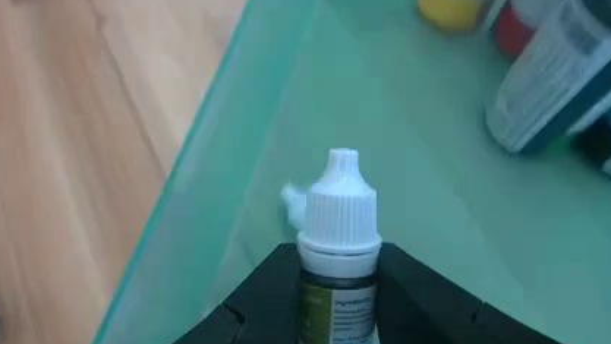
How far is the spot at pixel (371, 47) to the spot at pixel (567, 104) in cm? Roughly is fine. Just the number.

9

How much distance separates the camera from the spot at pixel (161, 2) in cm? Roughly is fine. Just the number.

22

The spot at pixel (482, 49) to the spot at pixel (75, 205), how far in cm? Roughly is fine. Just the number.

18

Is distance camera to the spot at pixel (75, 205) smaller than 42 centimetres?

Yes.

What distance separates the spot at pixel (161, 2) from the spot at pixel (230, 125) in cm? Roughly is fine. Just the number.

8

Please tell me the depth of the spot at pixel (371, 47) as seen from the camera. (Unit: cm) Roughly is fine. Just the number.

21

